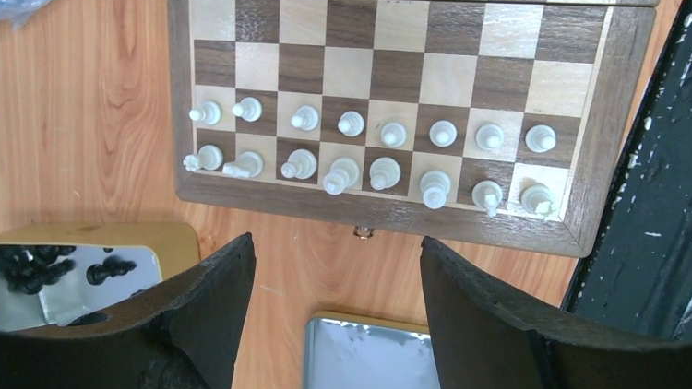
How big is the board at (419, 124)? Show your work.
Physical span ≈ 28.5 cm
Opposite edges: (173, 117), (620, 131)
Span in pixels = √((620 − 173)² + (131 − 117)²) = 447 px
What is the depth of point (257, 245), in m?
0.325
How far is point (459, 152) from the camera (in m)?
0.246
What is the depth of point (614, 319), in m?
0.273
